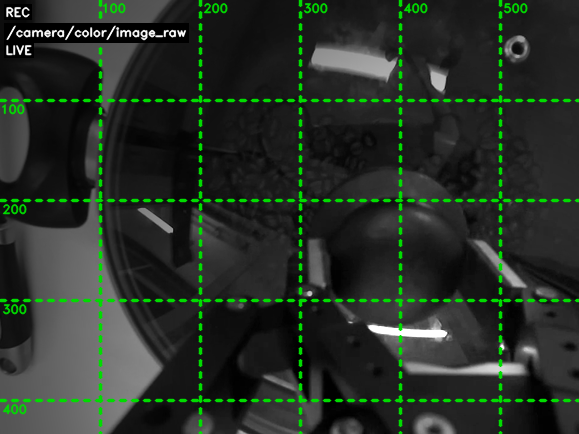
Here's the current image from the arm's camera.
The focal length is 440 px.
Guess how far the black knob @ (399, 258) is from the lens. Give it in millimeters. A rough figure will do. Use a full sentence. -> Relative to the camera, the black knob @ (399, 258) sits at a depth of 153 mm.
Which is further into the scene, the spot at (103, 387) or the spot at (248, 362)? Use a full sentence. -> Of the spot at (103, 387) and the spot at (248, 362), the camera is farther from the spot at (103, 387).
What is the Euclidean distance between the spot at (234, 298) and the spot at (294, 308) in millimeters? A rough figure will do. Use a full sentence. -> From the spot at (234, 298) to the spot at (294, 308) it is 16 mm.
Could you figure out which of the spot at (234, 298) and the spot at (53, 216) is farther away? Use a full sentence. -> Of the spot at (234, 298) and the spot at (53, 216), the more remote from the camera is the spot at (53, 216).
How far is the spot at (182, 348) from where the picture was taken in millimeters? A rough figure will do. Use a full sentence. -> The distance from the camera to the spot at (182, 348) is 103 mm.
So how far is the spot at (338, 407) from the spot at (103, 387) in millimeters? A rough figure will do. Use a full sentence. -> The direct distance between the spot at (338, 407) and the spot at (103, 387) works out to 336 mm.
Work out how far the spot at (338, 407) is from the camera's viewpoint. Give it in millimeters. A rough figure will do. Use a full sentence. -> The camera's distance to the spot at (338, 407) comes out to 92 mm.
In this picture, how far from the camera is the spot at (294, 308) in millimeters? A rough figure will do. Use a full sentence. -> The spot at (294, 308) appears at a camera distance of 120 mm.
